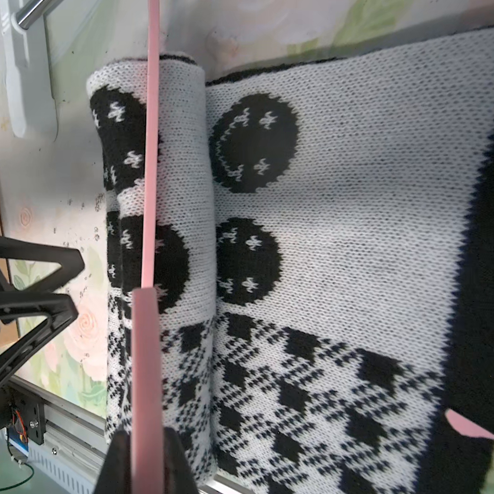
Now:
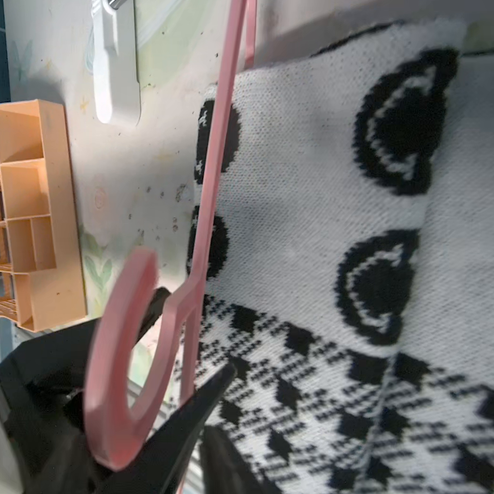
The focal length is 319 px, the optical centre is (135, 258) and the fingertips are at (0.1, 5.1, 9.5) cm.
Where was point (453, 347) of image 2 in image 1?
[334, 317]
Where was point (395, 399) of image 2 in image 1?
[295, 374]
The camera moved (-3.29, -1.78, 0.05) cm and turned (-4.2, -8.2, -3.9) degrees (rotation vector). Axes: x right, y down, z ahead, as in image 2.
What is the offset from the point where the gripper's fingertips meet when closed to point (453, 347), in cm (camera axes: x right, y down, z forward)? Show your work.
In image 1: (334, 317)
Lens distortion: small
With the camera's turn undone = (334, 317) rotated by (4.2, 8.2, 3.9) degrees = (396, 314)
Parallax in x = 396 - 453 = -57 px
Pixels from centre = 396 - 135 = 261 px
Depth = (focal length × move right - pixels from centre × move ahead) / parallax = (319 × (-3.29) - 261 × 0.05) / (-57) = (-1049.51 - 13.05) / (-57) = -1062.56 / (-57) = 18.6 cm
Right of the camera ≈ 18.6 cm
Down from the camera ≈ 4.8 cm
Offset = (right, down, depth) - fingertips = (18.6, 4.8, 18.6) - (0.1, 5.1, 9.5) = (18.5, -0.3, 9.1) cm
If I closed now, would that point be between the fingertips? no
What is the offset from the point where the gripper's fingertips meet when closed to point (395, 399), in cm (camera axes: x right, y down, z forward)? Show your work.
In image 1: (295, 374)
Lens distortion: small
With the camera's turn undone = (295, 374) rotated by (4.2, 8.2, 3.9) degrees = (343, 369)
Parallax in x = 343 - 395 = -52 px
Pixels from centre = 343 - 135 = 208 px
Depth = (focal length × move right - pixels from centre × move ahead) / parallax = (319 × (-3.29) - 208 × 0.05) / (-52) = (-1049.51 - 10.4) / (-52) = -1059.91 / (-52) = 20.4 cm
Right of the camera ≈ 16.6 cm
Down from the camera ≈ 8.4 cm
Offset = (right, down, depth) - fingertips = (16.6, 8.4, 20.4) - (0.1, 5.1, 9.5) = (16.5, 3.3, 10.9) cm
If I closed now, would that point be between the fingertips? no
